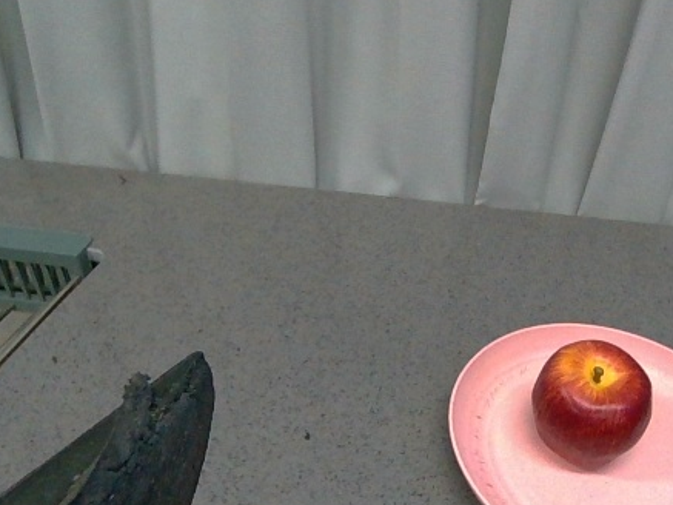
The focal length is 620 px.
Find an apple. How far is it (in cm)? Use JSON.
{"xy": [590, 393], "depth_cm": 39.7}
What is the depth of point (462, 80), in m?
0.68
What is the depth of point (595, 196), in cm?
73.2
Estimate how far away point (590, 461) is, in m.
0.41
